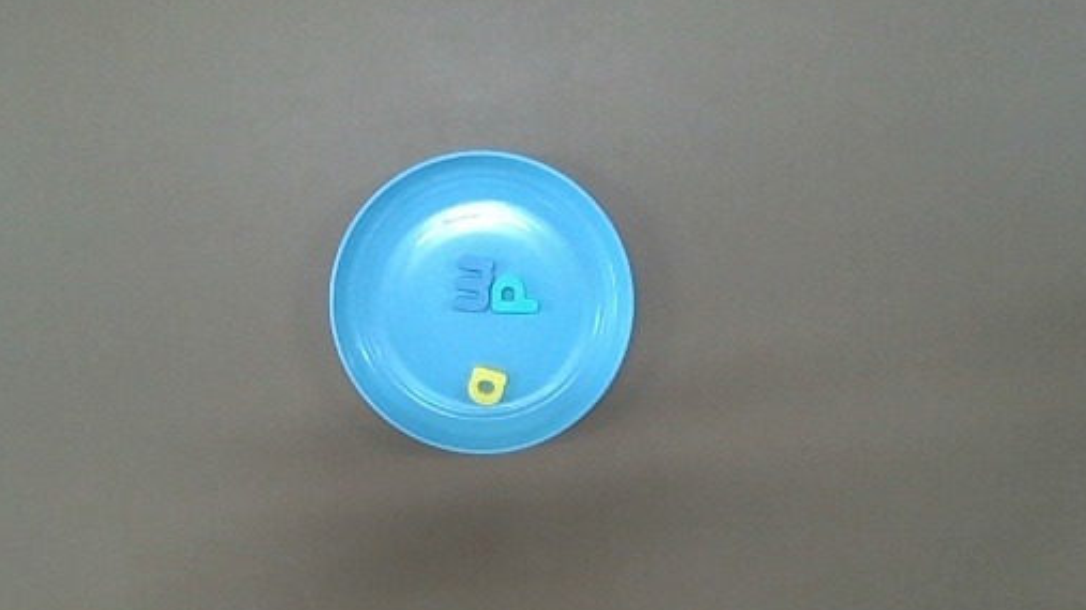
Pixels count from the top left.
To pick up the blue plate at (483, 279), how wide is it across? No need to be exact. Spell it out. Twenty centimetres
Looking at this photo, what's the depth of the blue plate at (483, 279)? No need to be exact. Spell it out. Fifty-five centimetres
